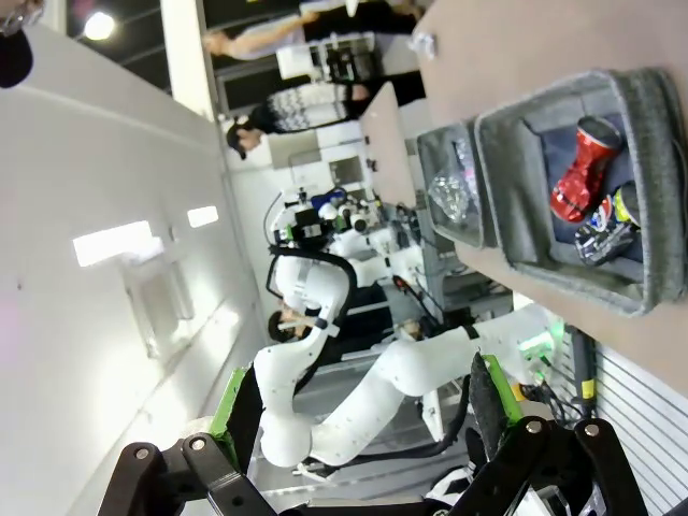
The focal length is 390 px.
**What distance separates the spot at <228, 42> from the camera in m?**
2.72m

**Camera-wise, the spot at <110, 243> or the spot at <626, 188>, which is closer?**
the spot at <626, 188>

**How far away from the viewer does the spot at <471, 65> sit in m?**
0.62m

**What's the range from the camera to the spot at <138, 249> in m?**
2.71m

